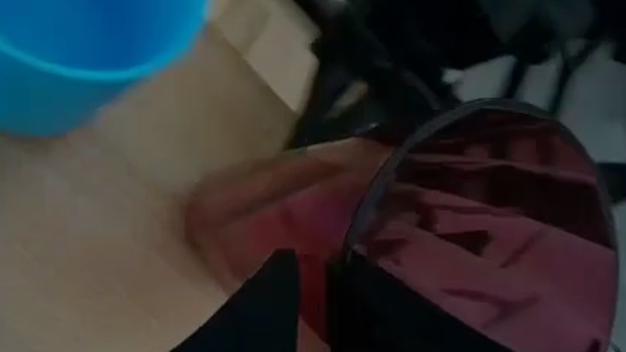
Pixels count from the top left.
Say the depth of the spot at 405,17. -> The camera is separated from the spot at 405,17 by 0.241 metres.
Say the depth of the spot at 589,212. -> The camera is separated from the spot at 589,212 by 0.135 metres.
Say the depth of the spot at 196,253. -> The camera is separated from the spot at 196,253 by 0.258 metres.
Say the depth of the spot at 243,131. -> The camera is separated from the spot at 243,131 by 0.295 metres.
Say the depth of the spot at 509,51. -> The camera is separated from the spot at 509,51 by 0.212 metres.
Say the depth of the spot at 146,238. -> The camera is separated from the spot at 146,238 by 0.238 metres.
